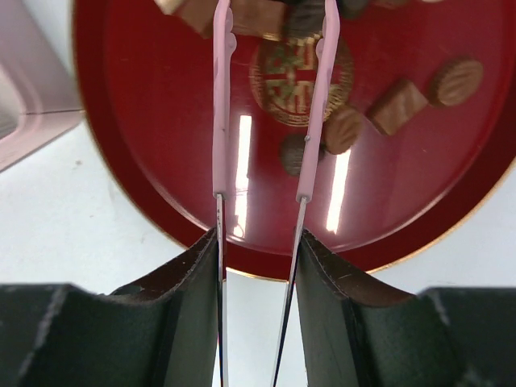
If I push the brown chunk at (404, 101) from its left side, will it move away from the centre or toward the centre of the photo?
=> away from the centre
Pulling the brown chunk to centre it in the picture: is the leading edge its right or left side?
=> left
